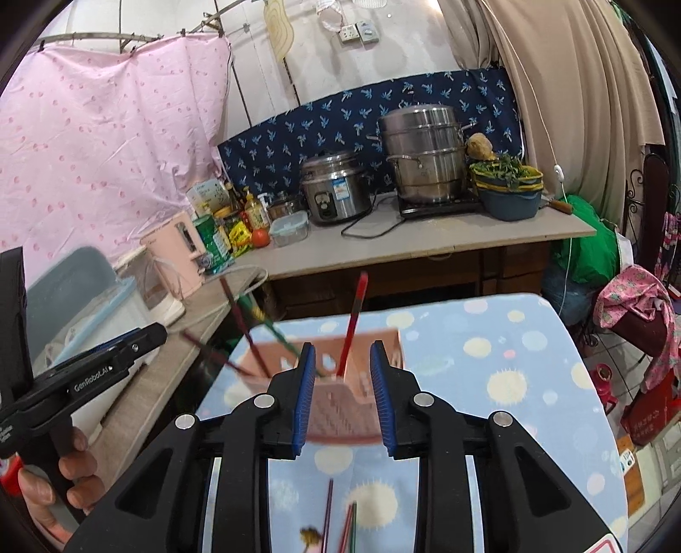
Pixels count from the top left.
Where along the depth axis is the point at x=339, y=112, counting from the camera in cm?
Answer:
96.7cm.
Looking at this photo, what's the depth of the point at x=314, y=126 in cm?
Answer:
101.8cm.
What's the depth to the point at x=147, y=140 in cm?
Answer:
71.0cm.
